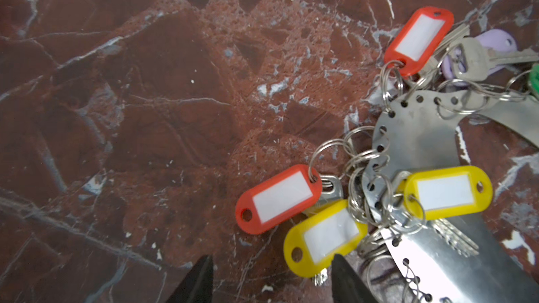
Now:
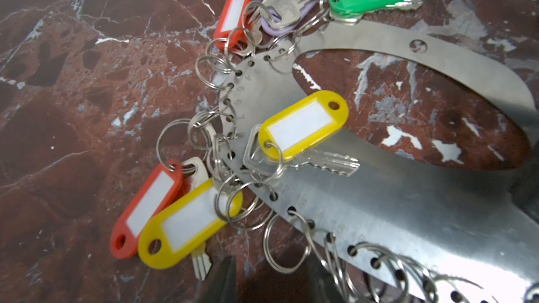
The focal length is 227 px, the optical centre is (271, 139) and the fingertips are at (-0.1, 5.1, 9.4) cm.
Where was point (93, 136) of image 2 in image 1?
[236, 92]
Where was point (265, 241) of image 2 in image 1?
[369, 267]
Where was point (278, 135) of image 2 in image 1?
[422, 192]
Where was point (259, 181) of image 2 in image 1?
[389, 224]
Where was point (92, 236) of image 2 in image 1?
[219, 191]
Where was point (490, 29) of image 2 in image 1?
out of view
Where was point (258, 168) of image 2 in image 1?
[393, 214]
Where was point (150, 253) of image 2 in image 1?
[293, 259]
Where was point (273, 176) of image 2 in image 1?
[403, 227]
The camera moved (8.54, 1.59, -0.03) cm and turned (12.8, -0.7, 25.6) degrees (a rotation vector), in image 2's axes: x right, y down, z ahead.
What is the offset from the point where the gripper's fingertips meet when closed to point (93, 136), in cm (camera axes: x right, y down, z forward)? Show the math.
Match in image 1: (236, 92)
Lens distortion: small
Corrected for the turn = (236, 92) rotated by (-12.8, 0.7, -25.6) degrees = (234, 160)
Shift in x = 234 − 93 = 141 px
Pixels from centre = 234 − 271 = -37 px
Depth = (focal length × move right − pixels from centre × move ahead) ÷ shift = (227 × 8.54 − (-37) × (-0.03)) ÷ 141 = (1938.58 − 1.11) ÷ 141 = 1937.47 ÷ 141 = 13.7 cm
Right of the camera = (x − centre x) × depth ÷ focal length = (93 − 271) × 13.7 ÷ 227 = -10.7 cm
Down from the camera = (y − centre y) × depth ÷ focal length = (136 − 139) × 13.7 ÷ 227 = -0.2 cm
Offset = (right, down, depth) − fingertips = (-10.7, -0.2, 13.7) − (-0.1, 5.1, 9.4) = (-10.6, -5.3, 4.3) cm
Would the fingertips close on that exact spot? no
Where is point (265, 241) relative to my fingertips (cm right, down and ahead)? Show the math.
Match in image 1: (369, 267)
Lens distortion: small
Corrected for the turn = (369, 267) rotated by (-12.8, 0.7, -25.6) degrees = (451, 275)
Shift in x = 451 − 265 = 186 px
Pixels from centre = 451 − 271 = 180 px
Depth = (focal length × move right − pixels from centre × move ahead) ÷ shift = (227 × 8.54 − 180 × (-0.03)) ÷ 186 = (1938.58 − (-5.4)) ÷ 186 = 1943.98 ÷ 186 = 10.5 cm
Right of the camera ≈ -0.3 cm
Down from the camera ≈ 4.4 cm
Offset = (right, down, depth) − fingertips = (-0.3, 4.4, 10.5) − (-0.1, 5.1, 9.4) = (-0.2, -0.7, 1.1) cm
Would the fingertips close on that exact spot? maybe
